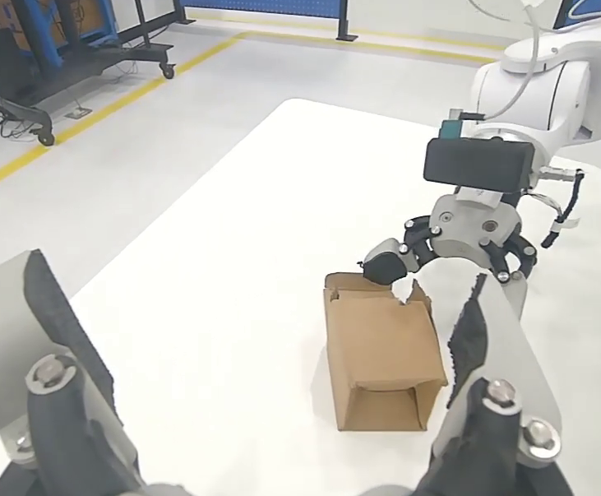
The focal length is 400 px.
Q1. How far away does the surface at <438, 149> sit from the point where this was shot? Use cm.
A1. 29 centimetres.

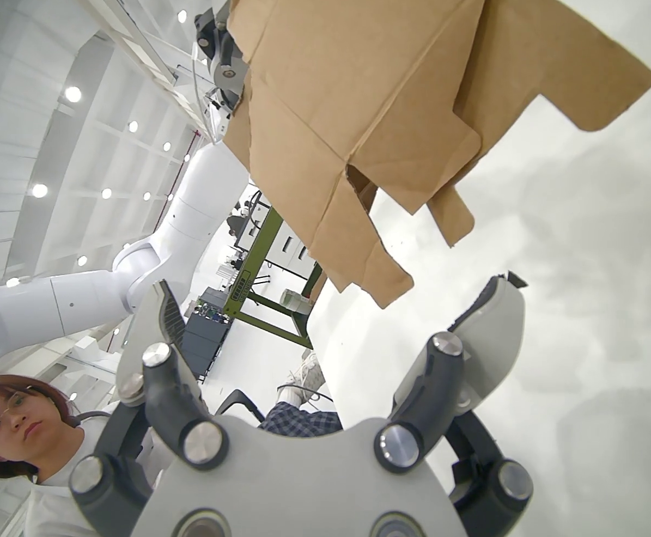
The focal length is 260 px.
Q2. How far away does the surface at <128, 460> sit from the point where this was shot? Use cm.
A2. 6 centimetres.

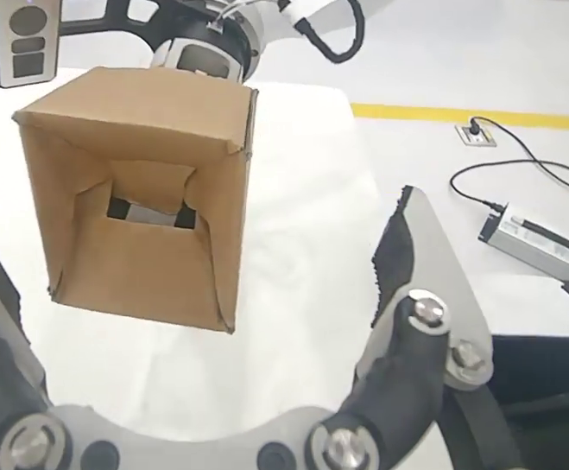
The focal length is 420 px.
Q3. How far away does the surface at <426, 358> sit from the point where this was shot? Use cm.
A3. 8 centimetres.

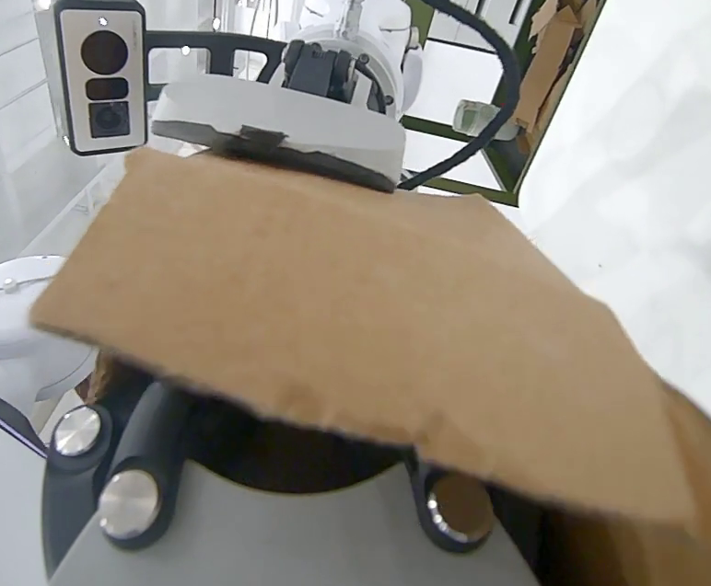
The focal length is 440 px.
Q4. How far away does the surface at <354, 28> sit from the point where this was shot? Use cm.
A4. 20 centimetres.

